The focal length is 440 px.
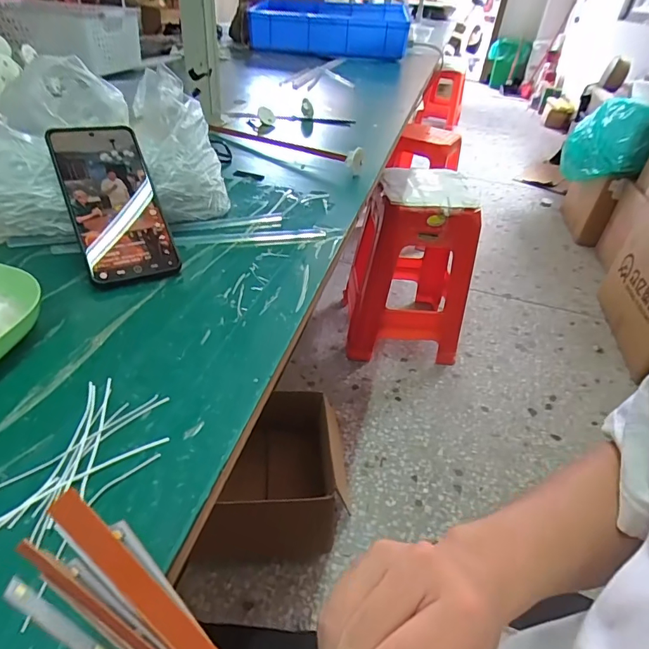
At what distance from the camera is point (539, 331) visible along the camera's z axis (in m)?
1.685

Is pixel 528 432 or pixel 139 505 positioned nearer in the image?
pixel 139 505

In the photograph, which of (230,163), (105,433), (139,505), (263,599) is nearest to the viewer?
(139,505)

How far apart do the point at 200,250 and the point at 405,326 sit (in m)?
1.028

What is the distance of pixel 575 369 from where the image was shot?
59.75 inches

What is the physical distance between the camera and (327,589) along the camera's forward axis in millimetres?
911

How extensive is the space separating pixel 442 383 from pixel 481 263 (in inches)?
33.18

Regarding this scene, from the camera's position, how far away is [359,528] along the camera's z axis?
3.334ft

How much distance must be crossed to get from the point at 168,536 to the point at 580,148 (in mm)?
2671

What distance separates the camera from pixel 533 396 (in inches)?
55.28

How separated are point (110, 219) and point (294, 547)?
79.0 centimetres

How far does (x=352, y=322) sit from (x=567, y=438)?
71.5cm

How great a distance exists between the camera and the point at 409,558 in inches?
8.73

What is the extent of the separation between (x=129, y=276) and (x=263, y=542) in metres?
0.736

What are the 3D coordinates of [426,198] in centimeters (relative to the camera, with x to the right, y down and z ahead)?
(28.9, -35.7, 125.2)

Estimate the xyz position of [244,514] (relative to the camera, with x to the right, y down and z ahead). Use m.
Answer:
(-0.161, 0.386, 0.894)

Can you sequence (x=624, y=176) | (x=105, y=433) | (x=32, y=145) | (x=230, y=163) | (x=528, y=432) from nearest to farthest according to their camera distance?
(x=105, y=433) < (x=32, y=145) < (x=230, y=163) < (x=528, y=432) < (x=624, y=176)

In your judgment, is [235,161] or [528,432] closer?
[235,161]

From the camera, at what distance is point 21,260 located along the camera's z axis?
1.353 feet

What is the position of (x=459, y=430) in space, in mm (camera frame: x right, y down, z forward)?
(387, 303, 1267)

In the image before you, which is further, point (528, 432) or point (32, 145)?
point (528, 432)

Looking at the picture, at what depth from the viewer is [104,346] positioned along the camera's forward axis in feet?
1.072

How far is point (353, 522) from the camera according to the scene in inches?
40.30
